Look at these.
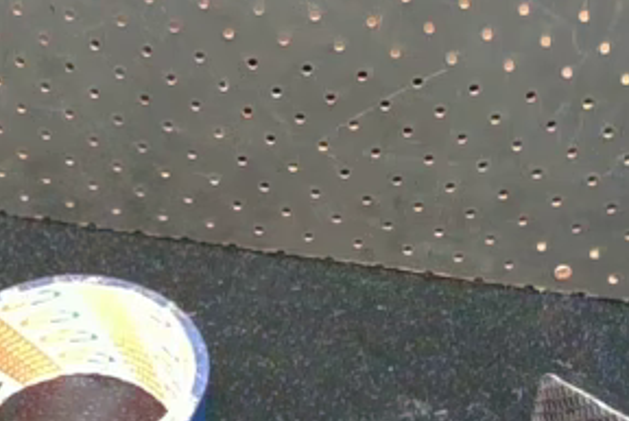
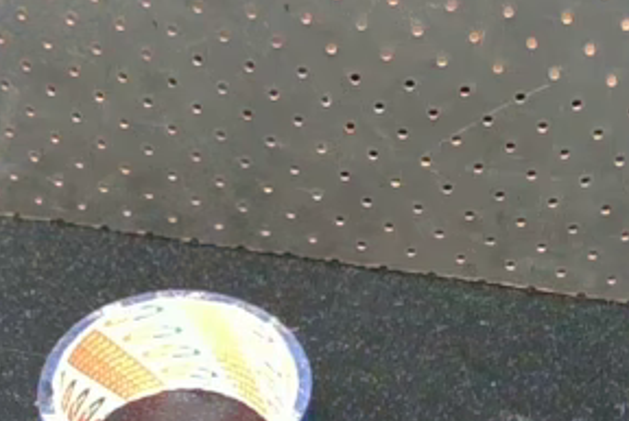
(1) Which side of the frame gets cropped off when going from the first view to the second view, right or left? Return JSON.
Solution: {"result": "right"}
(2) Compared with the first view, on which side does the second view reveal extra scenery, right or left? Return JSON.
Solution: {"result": "left"}
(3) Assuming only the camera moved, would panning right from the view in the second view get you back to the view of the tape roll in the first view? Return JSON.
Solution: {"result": "yes"}
